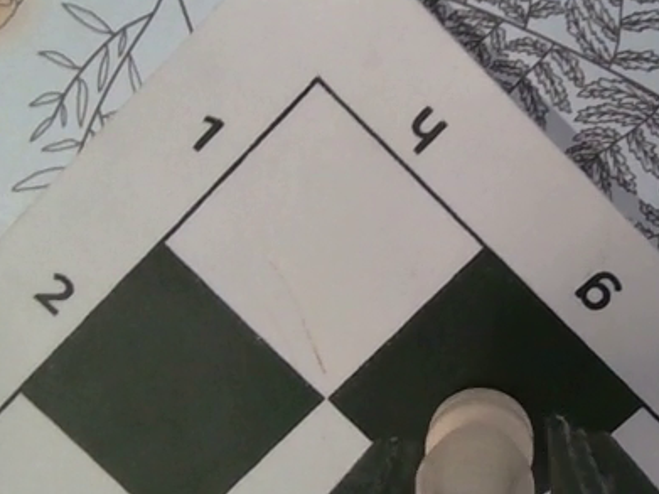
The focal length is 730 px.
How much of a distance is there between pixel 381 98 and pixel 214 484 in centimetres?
7.1

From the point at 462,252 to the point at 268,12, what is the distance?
1.90 inches

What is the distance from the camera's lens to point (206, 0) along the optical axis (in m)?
0.120

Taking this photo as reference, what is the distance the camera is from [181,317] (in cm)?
12.8

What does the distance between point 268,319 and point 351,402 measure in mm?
19

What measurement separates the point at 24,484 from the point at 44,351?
0.96 inches

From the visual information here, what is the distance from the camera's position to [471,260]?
0.375 ft

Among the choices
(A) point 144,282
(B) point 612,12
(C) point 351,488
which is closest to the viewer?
(C) point 351,488

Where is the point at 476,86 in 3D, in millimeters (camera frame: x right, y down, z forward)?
(23, -25, 110)

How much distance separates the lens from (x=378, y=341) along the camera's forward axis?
12.0 centimetres

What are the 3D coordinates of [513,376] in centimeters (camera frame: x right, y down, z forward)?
(3.0, 2.1, 11.6)

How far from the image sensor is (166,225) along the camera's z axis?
0.413 feet

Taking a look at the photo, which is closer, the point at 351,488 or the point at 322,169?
the point at 351,488

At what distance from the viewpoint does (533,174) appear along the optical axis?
0.110 metres

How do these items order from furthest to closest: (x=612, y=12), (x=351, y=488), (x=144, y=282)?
(x=144, y=282) > (x=612, y=12) > (x=351, y=488)

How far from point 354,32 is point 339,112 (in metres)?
0.013

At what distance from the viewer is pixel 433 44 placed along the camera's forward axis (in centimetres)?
11.0

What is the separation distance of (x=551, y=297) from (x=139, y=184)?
0.228ft

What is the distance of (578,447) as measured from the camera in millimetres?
84

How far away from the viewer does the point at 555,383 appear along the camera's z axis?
114mm

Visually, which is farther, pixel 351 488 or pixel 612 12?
pixel 612 12

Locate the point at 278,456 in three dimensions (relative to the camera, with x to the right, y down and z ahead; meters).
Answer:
(-0.008, 0.035, 0.128)
